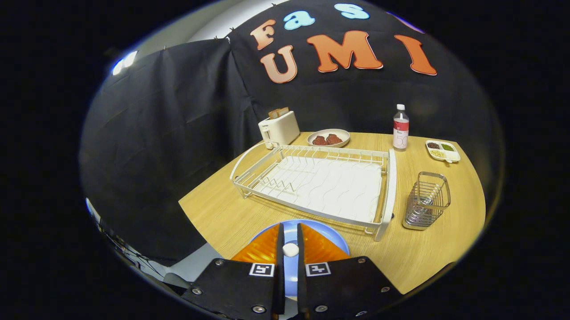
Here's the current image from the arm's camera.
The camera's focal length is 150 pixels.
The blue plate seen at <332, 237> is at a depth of two hundred thirty-one millimetres.
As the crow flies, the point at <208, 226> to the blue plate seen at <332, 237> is three hundred forty-one millimetres.
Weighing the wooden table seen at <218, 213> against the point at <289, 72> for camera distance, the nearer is the wooden table seen at <218, 213>.
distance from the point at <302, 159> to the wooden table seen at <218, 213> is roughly three hundred fifty-five millimetres
